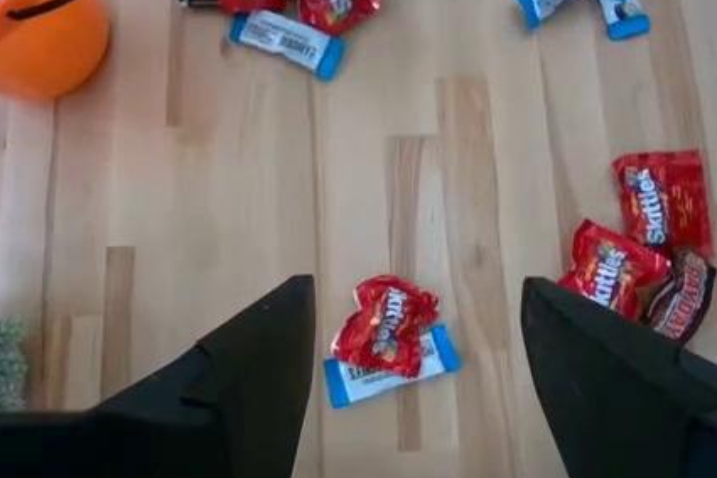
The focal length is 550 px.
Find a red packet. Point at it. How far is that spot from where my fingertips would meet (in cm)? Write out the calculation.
Where the fingertips would meet: pixel (421, 300), depth ≈ 11.0 cm
Red packet: pixel (660, 176), depth ≈ 41.5 cm
Ahead = object depth - fingertip depth = 41.5 - 11.0 = 30.5 cm
Right of the fingertips ≈ 21.1 cm
Down from the fingertips ≈ -4.0 cm
Total distance = √(ahead² + right² + down²) = √(30.5² + 21.1² + (-4.0)²) = 37.3 cm
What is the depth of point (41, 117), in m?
0.444
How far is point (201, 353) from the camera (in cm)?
7.2
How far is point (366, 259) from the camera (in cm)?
41.8
